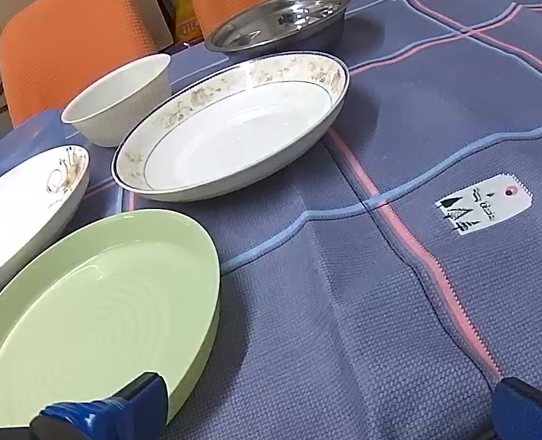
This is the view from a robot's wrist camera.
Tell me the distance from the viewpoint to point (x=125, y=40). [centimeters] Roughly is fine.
It's about 95 cm away.

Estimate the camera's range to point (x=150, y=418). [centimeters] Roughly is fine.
It's 12 cm away.

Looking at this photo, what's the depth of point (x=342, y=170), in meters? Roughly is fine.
I'd estimate 0.29 m.

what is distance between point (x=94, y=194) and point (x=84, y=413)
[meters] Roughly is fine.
It's about 0.32 m.

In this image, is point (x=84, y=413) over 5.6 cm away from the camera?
Yes.

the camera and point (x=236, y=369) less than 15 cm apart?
No.

